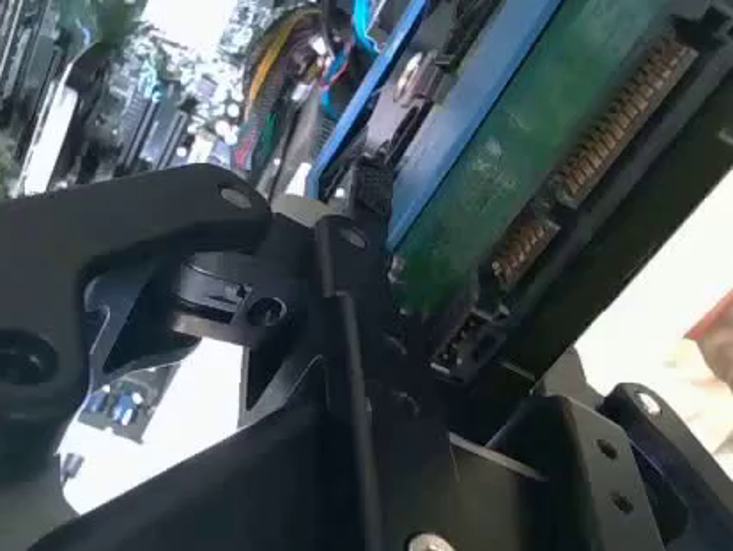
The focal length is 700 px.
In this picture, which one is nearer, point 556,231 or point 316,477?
point 316,477

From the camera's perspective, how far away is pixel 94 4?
414 millimetres

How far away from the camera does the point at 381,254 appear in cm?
11.2

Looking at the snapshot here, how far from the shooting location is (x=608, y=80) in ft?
0.31

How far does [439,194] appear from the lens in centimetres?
12.6

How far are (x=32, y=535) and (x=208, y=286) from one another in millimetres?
45

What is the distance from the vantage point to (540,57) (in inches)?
4.40

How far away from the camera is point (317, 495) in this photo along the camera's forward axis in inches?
2.92

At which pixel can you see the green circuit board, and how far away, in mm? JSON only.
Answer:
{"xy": [533, 131], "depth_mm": 107}

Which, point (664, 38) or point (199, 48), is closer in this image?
point (664, 38)

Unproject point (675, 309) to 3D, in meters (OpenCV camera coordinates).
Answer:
(0.251, 0.027, 0.560)

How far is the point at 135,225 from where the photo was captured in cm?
9.0

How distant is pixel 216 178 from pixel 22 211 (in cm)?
3.3

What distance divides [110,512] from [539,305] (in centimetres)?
6.4

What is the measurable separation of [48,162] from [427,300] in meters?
0.34

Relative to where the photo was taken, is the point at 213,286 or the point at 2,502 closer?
the point at 2,502

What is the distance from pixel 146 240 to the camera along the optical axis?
0.291ft

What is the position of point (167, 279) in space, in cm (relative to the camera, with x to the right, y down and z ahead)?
(-2.8, 0.0, 10.0)
